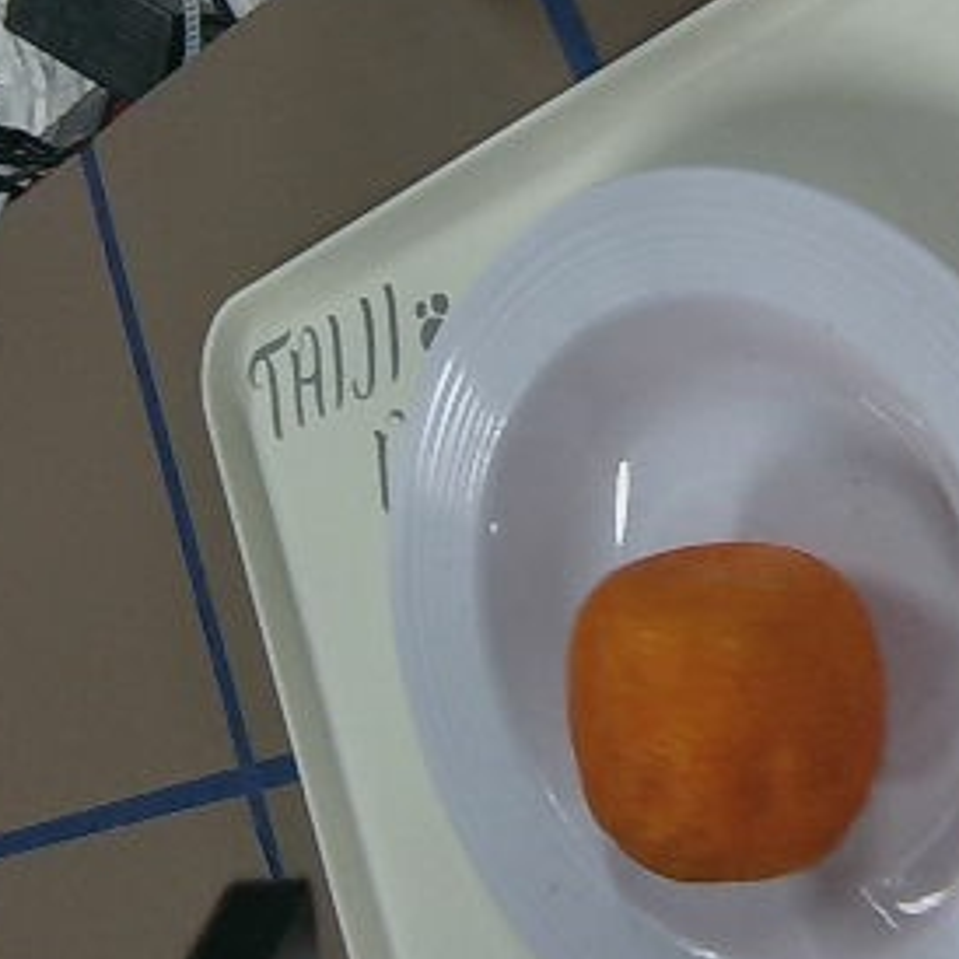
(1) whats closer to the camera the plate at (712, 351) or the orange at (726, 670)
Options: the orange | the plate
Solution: the orange
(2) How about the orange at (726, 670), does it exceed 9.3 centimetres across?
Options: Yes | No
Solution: No
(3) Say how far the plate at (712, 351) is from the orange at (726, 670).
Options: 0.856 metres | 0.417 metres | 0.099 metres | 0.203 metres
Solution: 0.099 metres
